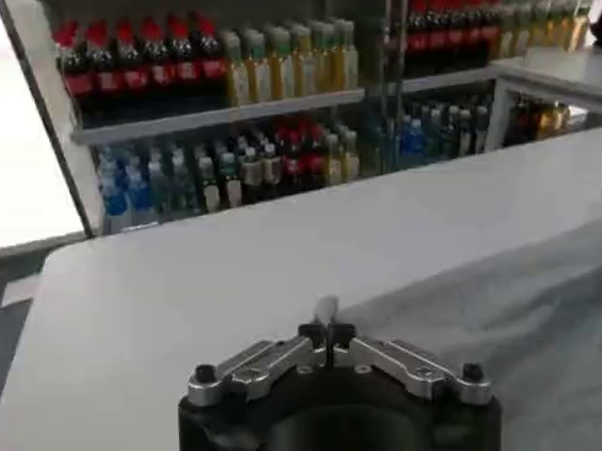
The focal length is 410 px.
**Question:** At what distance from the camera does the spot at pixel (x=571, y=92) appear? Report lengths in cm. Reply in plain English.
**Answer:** The estimated depth of the spot at pixel (x=571, y=92) from the camera is 106.9cm.

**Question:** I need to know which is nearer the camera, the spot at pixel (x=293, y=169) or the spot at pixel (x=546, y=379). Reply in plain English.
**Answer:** In this photo, of the spot at pixel (x=293, y=169) and the spot at pixel (x=546, y=379), the one closer to the camera is the spot at pixel (x=546, y=379).

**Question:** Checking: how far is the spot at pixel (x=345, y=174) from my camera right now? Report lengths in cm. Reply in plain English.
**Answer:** In camera coordinates, the spot at pixel (x=345, y=174) has a depth of 145.2cm.

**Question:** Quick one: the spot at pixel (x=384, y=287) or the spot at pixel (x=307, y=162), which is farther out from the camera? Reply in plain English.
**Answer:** Of the spot at pixel (x=307, y=162) and the spot at pixel (x=384, y=287), the one farther from the camera is the spot at pixel (x=307, y=162).

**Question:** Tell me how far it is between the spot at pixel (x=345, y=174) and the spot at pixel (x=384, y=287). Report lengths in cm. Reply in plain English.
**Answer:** A straight line from the spot at pixel (x=345, y=174) to the spot at pixel (x=384, y=287) would be 109.3cm long.

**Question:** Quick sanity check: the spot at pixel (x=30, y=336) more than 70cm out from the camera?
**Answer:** nope

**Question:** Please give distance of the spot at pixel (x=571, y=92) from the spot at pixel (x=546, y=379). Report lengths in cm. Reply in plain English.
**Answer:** The segment joining the spot at pixel (x=571, y=92) and the spot at pixel (x=546, y=379) has a length of 105.6cm.

